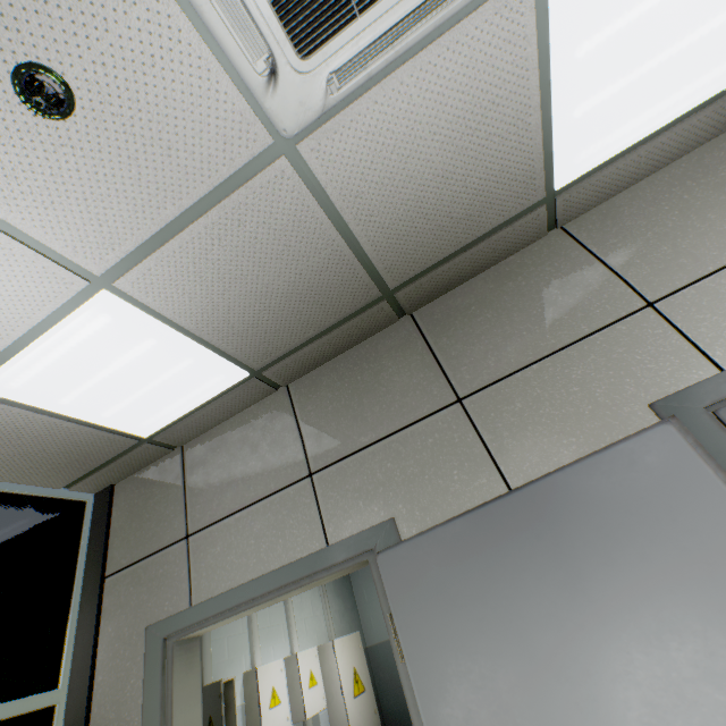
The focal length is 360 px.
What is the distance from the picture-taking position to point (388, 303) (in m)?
2.24

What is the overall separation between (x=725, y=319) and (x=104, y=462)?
3.75 meters

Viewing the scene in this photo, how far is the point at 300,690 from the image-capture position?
11.4ft

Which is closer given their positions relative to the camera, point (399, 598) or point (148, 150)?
point (148, 150)

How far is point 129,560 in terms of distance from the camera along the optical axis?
2533 millimetres

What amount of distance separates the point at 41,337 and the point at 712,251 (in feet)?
10.5

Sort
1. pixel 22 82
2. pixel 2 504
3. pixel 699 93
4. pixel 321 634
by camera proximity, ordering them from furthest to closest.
pixel 321 634 > pixel 2 504 > pixel 699 93 > pixel 22 82

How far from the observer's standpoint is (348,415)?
2236 millimetres

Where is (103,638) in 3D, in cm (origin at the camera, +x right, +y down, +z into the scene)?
(-168, 178, 235)

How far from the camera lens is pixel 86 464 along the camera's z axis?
8.59ft

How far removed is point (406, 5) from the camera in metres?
1.11

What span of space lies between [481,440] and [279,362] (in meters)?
1.32

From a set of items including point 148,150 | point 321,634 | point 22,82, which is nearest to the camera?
point 22,82

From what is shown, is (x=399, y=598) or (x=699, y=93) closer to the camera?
(x=399, y=598)

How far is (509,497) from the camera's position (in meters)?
1.46

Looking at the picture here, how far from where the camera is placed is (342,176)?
1.52 metres

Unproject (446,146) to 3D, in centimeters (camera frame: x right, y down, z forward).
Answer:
(36, -93, 156)

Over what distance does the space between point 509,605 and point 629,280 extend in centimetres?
161

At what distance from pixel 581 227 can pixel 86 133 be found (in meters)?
2.32

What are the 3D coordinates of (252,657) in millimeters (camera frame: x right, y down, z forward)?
(-1016, 2705, 3336)

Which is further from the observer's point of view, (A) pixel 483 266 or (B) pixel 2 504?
(B) pixel 2 504

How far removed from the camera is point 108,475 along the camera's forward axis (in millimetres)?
2822

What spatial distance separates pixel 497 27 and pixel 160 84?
115 cm
